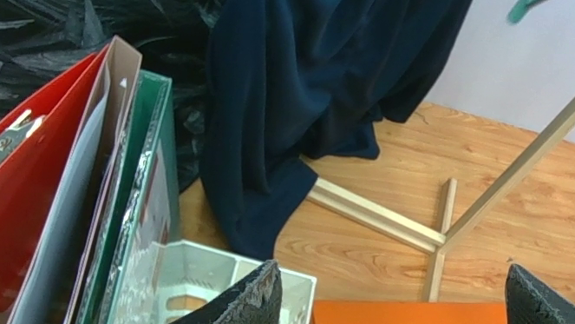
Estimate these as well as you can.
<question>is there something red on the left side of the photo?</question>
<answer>yes, there is</answer>
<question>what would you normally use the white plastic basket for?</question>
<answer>holding or storing things</answer>
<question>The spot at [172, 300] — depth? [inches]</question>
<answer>about 24.3 inches</answer>
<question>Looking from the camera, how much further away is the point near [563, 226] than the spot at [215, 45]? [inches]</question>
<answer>about 18.7 inches</answer>
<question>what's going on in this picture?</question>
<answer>a dark navy cloth hangs down over a wood-look surface with pale wooden bars, next to a white plastic basket, some upright folders or binders and black plastic.</answer>
